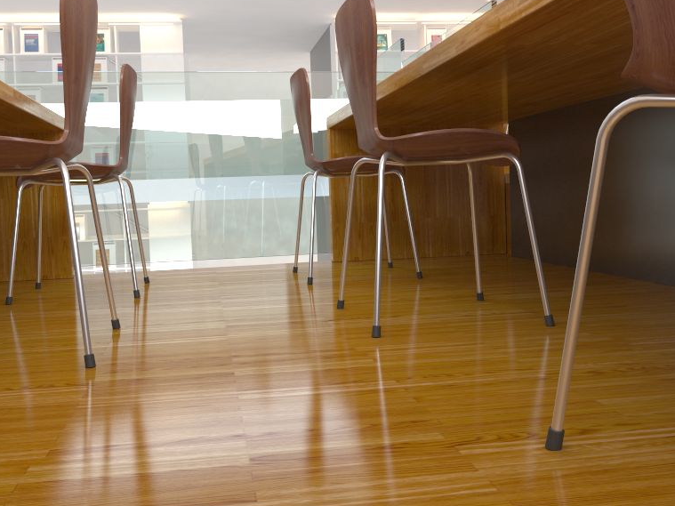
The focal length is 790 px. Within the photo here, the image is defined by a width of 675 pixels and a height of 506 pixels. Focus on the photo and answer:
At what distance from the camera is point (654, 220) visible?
2.24 meters

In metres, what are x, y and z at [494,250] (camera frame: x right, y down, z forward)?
(0.67, -0.01, 3.41)

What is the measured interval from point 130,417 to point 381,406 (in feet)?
1.08

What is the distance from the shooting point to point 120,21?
8.51 metres

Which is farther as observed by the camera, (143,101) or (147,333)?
(143,101)

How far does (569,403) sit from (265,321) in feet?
2.91

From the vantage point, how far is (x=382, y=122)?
3064 millimetres

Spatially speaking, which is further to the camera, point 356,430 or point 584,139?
point 584,139

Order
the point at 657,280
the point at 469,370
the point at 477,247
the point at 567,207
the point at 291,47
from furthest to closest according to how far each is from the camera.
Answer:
the point at 291,47
the point at 567,207
the point at 657,280
the point at 477,247
the point at 469,370

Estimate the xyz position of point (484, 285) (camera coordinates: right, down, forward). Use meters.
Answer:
(0.43, 0.09, 2.34)

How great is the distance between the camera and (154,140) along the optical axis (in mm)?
3141

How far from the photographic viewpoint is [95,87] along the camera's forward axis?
121 inches

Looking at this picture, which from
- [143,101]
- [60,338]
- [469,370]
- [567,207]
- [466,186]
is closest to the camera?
[469,370]

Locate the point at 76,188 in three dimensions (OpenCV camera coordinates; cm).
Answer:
(-103, -25, 308)

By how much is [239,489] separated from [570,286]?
64.8 inches

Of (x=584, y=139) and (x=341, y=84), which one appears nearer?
(x=584, y=139)

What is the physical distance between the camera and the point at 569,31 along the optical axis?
140 centimetres

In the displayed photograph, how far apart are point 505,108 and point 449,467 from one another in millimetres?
2066

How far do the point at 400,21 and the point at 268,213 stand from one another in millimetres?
6384

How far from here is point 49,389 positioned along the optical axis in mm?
1200

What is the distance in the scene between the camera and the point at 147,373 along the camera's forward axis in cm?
130

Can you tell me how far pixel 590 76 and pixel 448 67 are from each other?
467 mm

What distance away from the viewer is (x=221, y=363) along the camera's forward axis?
135 cm
